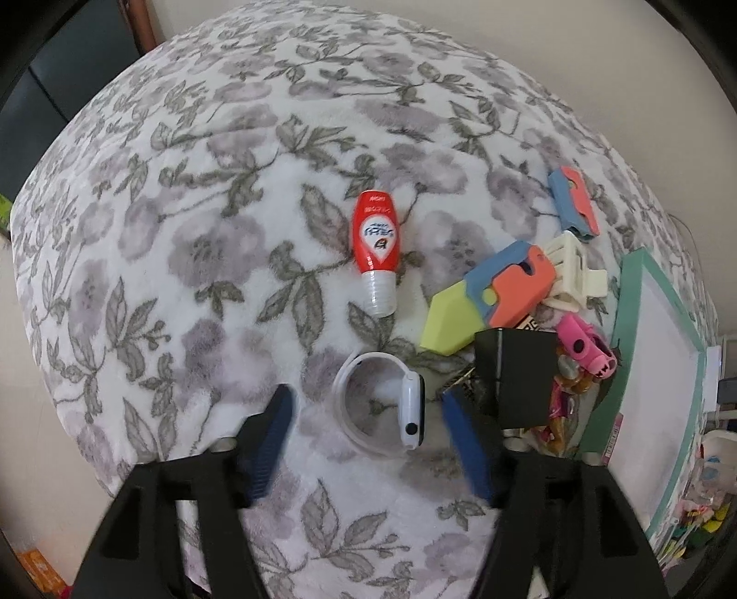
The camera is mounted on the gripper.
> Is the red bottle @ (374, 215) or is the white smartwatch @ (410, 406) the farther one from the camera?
The red bottle
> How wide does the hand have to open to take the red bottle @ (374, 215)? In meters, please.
0.025 m
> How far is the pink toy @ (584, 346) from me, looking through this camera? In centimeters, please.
12.6 cm
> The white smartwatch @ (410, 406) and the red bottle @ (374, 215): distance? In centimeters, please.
10.6 cm
